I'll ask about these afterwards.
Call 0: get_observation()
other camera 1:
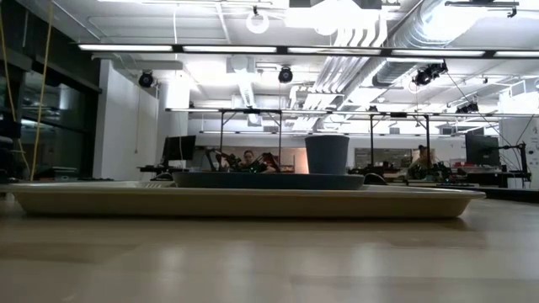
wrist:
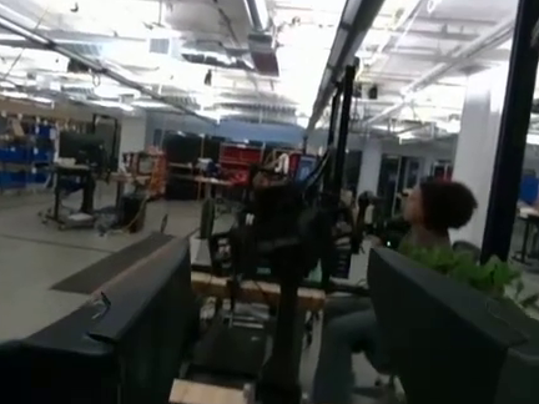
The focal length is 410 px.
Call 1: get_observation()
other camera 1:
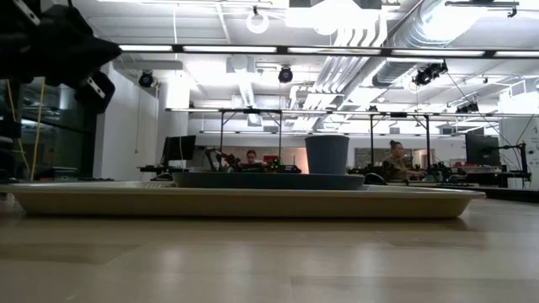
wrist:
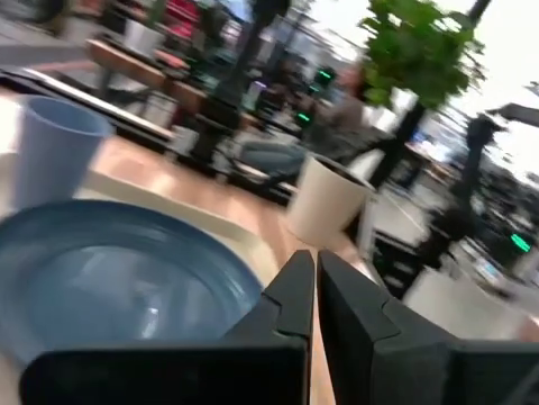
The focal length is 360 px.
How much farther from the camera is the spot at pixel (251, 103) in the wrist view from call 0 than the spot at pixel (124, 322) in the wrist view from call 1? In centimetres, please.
556
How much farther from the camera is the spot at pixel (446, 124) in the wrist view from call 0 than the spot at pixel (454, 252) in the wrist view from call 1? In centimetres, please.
459
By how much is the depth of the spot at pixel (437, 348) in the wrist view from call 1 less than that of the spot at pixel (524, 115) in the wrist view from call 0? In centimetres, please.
65
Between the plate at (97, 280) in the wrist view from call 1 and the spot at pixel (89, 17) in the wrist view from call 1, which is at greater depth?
spot at pixel (89, 17) in the wrist view from call 1
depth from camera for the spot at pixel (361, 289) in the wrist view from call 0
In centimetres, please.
201
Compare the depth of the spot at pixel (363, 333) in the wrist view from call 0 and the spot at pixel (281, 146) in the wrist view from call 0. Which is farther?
spot at pixel (281, 146) in the wrist view from call 0
